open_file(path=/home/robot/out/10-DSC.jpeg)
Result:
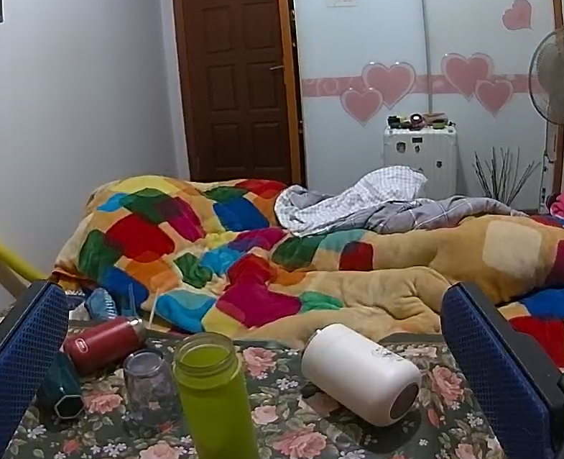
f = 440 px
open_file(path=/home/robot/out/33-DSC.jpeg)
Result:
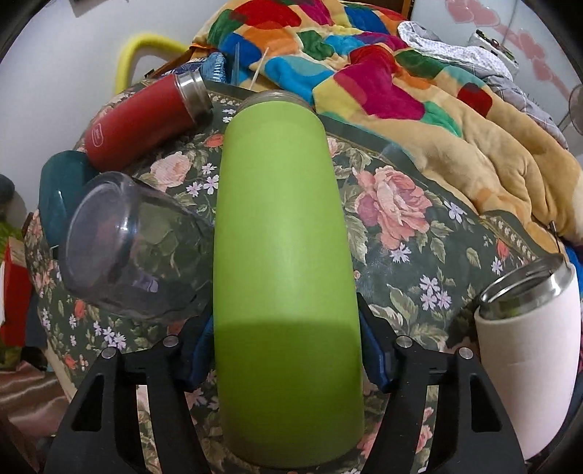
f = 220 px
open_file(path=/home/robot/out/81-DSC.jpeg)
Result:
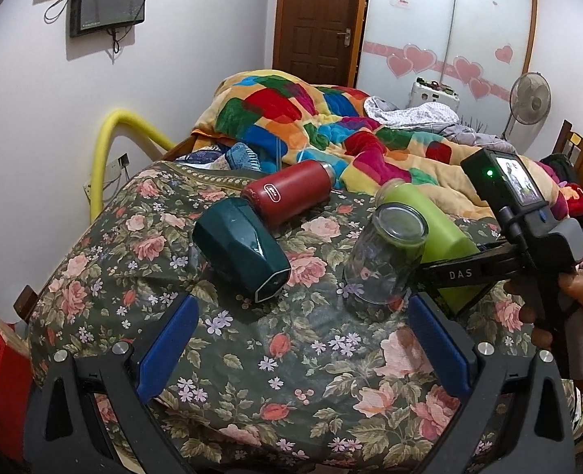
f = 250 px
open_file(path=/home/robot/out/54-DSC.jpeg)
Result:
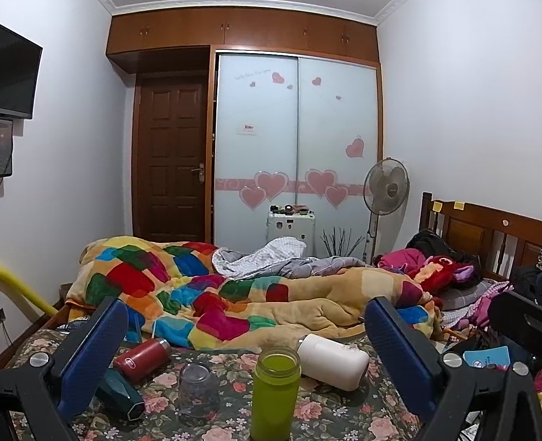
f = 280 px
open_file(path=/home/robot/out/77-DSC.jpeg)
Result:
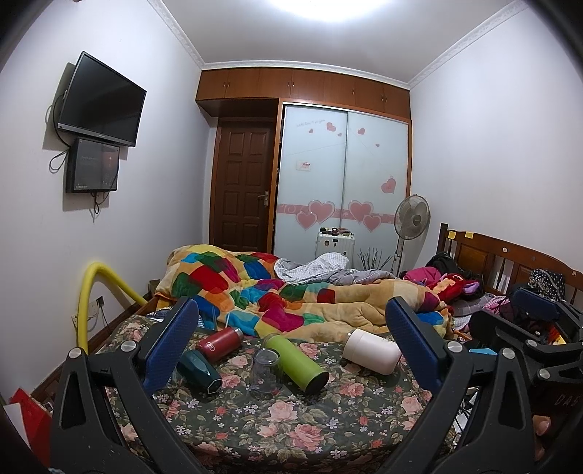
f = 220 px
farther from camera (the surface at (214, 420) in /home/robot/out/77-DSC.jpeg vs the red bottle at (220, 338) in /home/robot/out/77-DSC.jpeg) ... the red bottle at (220, 338) in /home/robot/out/77-DSC.jpeg
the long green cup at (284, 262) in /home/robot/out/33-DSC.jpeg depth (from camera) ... 0.08 m
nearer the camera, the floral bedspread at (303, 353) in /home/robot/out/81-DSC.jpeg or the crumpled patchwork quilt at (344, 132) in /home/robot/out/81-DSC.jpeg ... the floral bedspread
